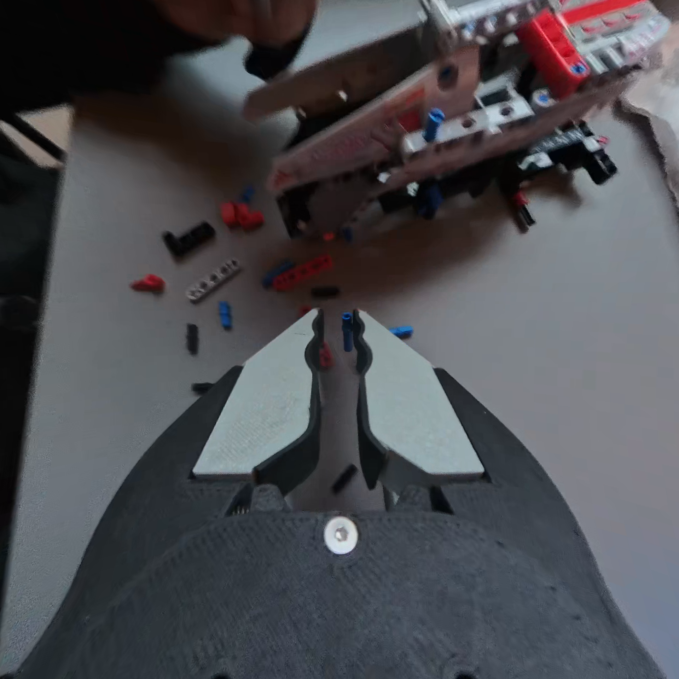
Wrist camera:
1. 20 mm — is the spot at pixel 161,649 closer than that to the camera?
No.
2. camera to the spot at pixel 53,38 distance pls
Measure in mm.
About 195 mm.
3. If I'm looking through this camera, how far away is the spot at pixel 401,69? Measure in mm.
About 117 mm.
